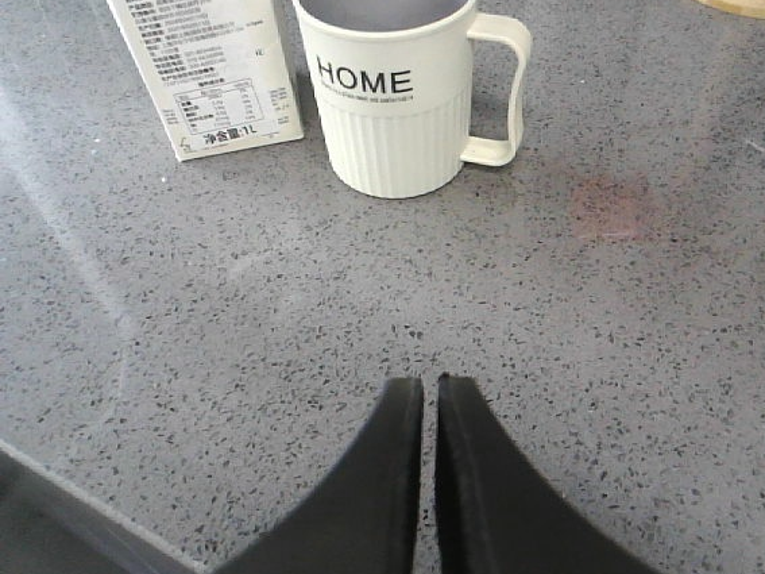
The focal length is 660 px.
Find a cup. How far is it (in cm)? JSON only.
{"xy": [387, 43], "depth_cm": 27.6}
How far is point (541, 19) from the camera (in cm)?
45.9
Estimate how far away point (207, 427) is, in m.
0.27
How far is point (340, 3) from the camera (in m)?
0.33
